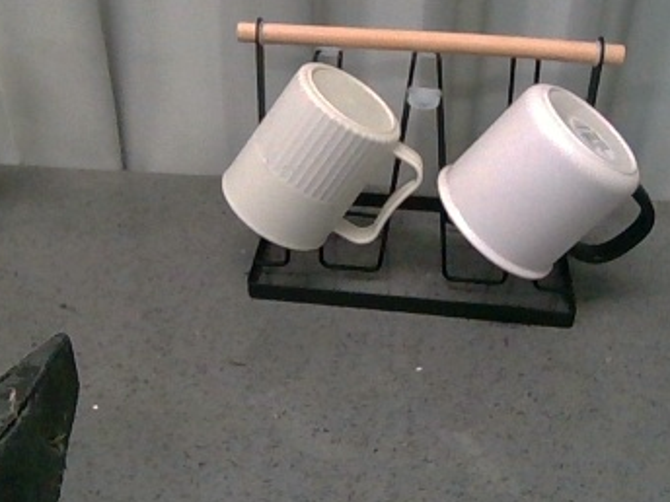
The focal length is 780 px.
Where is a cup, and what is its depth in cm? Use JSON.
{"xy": [326, 137], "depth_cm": 45.9}
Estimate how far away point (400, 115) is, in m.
0.545
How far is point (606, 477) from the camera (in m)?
0.416
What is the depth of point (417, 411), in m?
0.457
